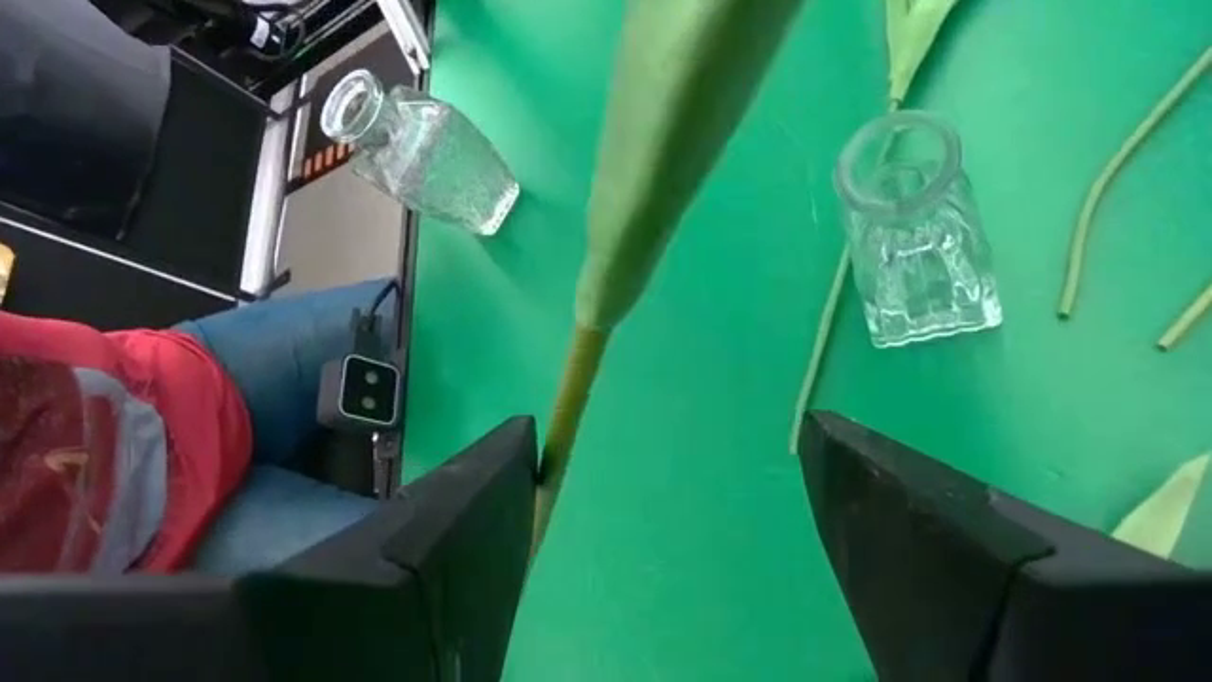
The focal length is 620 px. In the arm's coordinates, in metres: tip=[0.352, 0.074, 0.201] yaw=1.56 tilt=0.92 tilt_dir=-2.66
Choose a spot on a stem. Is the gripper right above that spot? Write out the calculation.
Stem: at (1067, 294)
Spot straight below the gripper: (871, 542)
Gap right in the picture ~ 0.093 m
Gap up in the picture ~ 0.092 m
Picture right, in the arm's axes = (cos(yaw), sin(yaw)) = (cos(1.56), sin(1.56)) = (0.011, 1.000)
Picture up, in the arm's axes = (-sin(yaw), cos(yaw)) = (-1.000, 0.011)
Move = gap right * picture right + gap up * picture up = 0.093 * (0.011, 1.000) + 0.092 * (-1.000, 0.011) = (-0.091, 0.094) m
Goal = tip + move = (0.352, 0.074) + (-0.091, 0.094) = (0.261, 0.168) m
Distance to move = sqrt((-0.091)**2 + 0.094**2) = 0.131 m
Lined up (within 0.02 m)? 0.131 >= 0.02, so no
